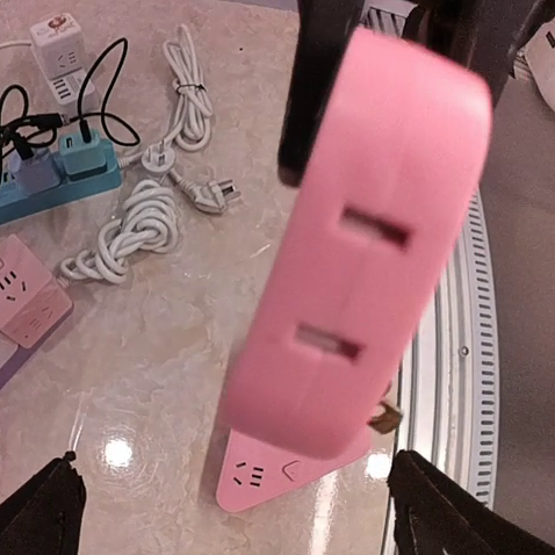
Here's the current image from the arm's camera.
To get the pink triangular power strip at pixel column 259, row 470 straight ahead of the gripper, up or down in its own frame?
down
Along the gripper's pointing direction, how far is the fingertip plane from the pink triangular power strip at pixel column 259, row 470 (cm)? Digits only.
14.0
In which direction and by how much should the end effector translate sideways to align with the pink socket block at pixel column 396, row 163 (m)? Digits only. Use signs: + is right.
0.014
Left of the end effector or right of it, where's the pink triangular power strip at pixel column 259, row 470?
right
